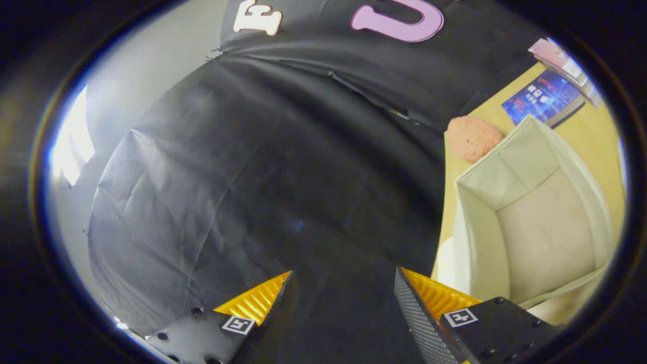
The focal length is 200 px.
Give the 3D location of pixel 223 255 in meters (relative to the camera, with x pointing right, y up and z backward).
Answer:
(-0.262, -0.207, -0.422)

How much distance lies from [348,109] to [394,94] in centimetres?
22.0

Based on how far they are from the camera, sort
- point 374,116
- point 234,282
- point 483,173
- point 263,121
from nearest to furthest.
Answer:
1. point 483,173
2. point 234,282
3. point 263,121
4. point 374,116

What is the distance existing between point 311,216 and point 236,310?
1.547 ft

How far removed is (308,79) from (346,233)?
2.218ft

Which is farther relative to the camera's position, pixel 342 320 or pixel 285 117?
pixel 285 117

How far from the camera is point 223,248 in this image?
1.413 feet

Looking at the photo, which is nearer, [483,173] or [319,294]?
[483,173]

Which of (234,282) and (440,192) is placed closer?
(234,282)

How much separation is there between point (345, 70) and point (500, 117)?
615mm

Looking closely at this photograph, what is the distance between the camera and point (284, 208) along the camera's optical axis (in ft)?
1.715

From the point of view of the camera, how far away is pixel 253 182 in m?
0.520

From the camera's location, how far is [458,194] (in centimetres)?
25.4

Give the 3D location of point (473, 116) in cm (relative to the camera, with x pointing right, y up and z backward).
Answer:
(50.8, 28.1, -49.6)

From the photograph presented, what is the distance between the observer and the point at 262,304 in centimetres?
8.0

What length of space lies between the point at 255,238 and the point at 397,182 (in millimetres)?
542

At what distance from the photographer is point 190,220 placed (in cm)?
43.5

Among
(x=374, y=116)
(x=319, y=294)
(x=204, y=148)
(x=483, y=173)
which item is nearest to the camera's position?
(x=483, y=173)

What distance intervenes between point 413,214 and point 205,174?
0.733 metres

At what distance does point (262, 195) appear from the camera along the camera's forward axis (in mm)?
516

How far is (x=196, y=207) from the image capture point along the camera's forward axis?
1.483ft

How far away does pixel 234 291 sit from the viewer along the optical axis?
0.386 metres

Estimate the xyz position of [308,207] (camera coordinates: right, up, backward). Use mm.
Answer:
(-44, -82, -547)
